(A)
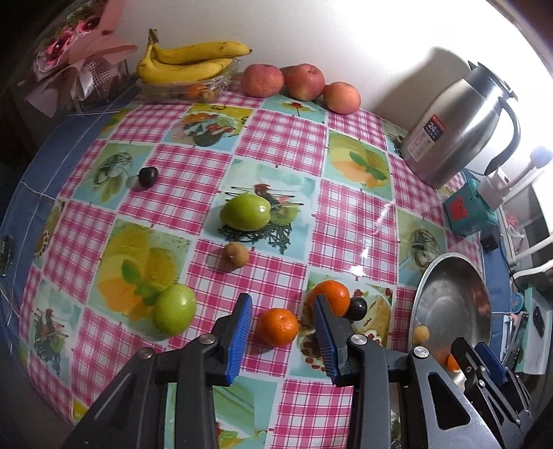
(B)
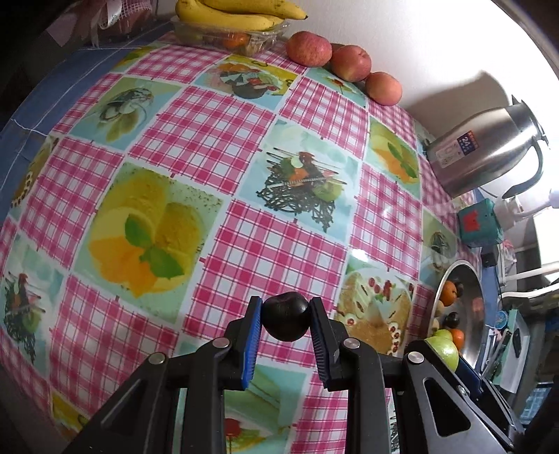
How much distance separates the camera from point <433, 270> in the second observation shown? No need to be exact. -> 26 centimetres
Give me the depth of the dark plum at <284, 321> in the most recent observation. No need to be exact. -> 10 centimetres
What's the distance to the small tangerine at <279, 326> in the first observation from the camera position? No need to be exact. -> 17 centimetres
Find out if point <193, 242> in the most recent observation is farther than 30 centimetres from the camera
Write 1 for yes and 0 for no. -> 0
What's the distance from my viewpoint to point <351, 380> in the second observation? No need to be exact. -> 6 centimetres
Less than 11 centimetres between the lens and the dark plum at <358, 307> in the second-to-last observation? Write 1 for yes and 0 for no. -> 0
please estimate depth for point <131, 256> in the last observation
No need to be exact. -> 15 centimetres
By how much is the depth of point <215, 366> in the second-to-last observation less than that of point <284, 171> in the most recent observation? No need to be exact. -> 14 centimetres
